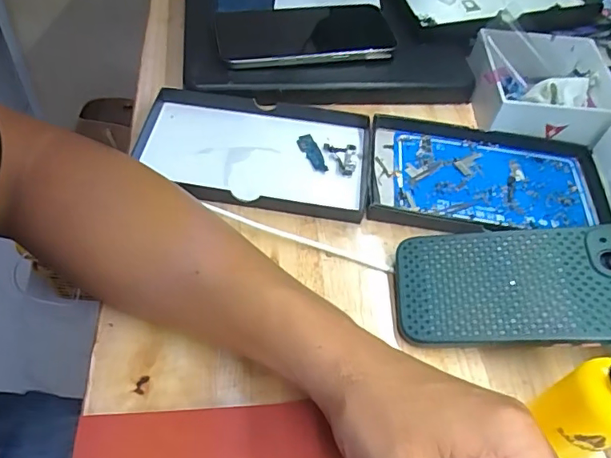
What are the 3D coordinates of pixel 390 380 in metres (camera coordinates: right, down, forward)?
(0.037, 0.067, 0.234)

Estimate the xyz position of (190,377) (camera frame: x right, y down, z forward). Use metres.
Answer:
(-0.067, 0.086, 0.299)

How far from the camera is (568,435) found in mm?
264

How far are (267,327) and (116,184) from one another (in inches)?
4.91

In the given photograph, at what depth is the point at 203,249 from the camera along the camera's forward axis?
10.87 inches

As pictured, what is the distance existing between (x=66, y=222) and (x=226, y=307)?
4.03 inches

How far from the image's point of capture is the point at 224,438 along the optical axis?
276 mm

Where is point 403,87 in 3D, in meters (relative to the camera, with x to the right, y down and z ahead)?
(0.084, -0.123, 0.456)

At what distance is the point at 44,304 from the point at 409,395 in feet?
3.32

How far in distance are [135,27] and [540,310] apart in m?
0.92

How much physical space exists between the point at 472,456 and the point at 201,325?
5.89 inches

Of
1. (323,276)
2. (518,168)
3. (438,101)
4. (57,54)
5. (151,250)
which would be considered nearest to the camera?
(151,250)

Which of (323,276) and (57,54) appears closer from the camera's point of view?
(323,276)

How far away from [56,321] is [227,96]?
2.718 feet

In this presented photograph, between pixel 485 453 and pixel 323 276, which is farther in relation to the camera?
pixel 323 276

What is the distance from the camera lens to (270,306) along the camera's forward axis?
257 mm

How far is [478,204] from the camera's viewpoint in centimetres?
39.2

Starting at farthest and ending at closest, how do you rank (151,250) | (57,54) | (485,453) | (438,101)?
(57,54)
(438,101)
(151,250)
(485,453)

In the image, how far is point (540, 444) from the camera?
20.6 cm

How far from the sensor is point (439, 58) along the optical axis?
47.9 cm

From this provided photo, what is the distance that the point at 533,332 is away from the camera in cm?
30.6

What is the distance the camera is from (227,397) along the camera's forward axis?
29.4 cm

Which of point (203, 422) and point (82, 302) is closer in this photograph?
point (203, 422)
